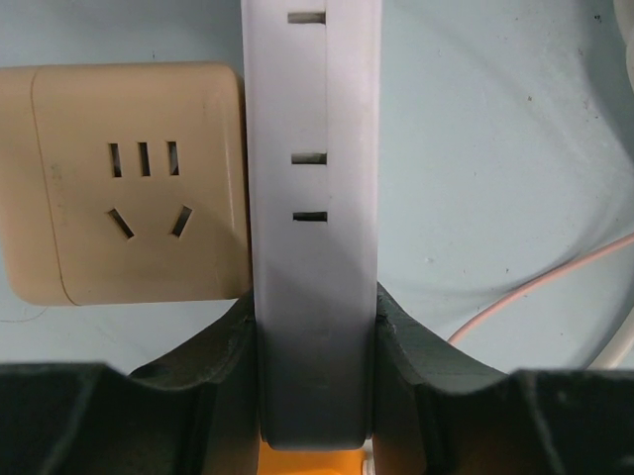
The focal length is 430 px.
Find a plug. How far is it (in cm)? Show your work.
Position in the image: (113, 138)
Edge pixels: (106, 65), (117, 303)
Apparent span = √((117 - 106)² + (303 - 65)²) = 238 px
Real span ≈ 5.4 cm
Depth = focal length · real span / apparent span = 430 · 5.4 / 238 = 9.8 cm
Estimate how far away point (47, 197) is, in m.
0.094
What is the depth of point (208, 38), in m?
0.178
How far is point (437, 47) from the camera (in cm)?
16.2
